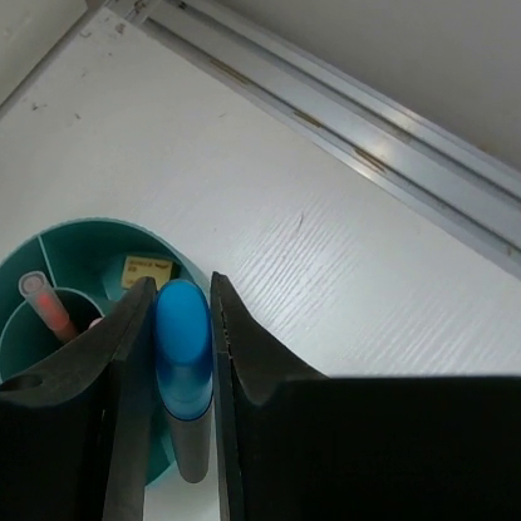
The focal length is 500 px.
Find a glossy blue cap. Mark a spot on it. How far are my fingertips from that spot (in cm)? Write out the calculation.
Where the fingertips would meet: at (186, 287), depth ≈ 14.9 cm
Glossy blue cap: at (182, 333), depth ≈ 12.4 cm
Forward = object depth - fingertip depth = 12.4 - 14.9 = -2.5 cm
Right of the fingertips ≈ 0.0 cm
Down from the fingertips ≈ 0.8 cm
Straight-line distance = √(forward² + right² + down²) = √((-2.5)² + 0.0² + 0.8²) = 2.6 cm
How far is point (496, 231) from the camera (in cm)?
31.4
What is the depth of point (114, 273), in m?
0.338
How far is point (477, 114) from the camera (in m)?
0.333
